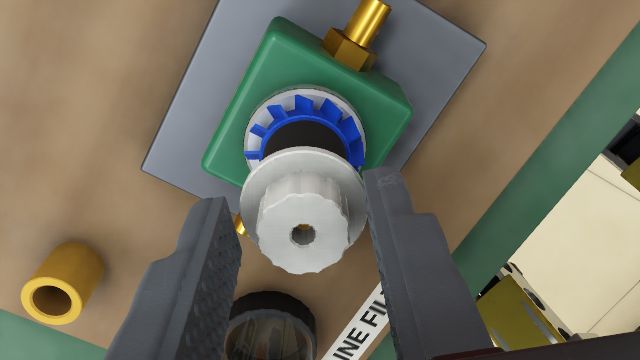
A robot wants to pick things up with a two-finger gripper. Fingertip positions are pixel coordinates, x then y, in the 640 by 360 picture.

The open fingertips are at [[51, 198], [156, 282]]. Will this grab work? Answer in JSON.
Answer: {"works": false, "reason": "slips"}

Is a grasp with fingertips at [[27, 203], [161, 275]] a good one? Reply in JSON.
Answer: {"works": false, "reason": "slips"}

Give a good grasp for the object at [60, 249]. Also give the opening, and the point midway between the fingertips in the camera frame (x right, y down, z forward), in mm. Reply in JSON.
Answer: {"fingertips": [[26, 247], [115, 295]], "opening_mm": 52, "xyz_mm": [-135, 50, 285]}

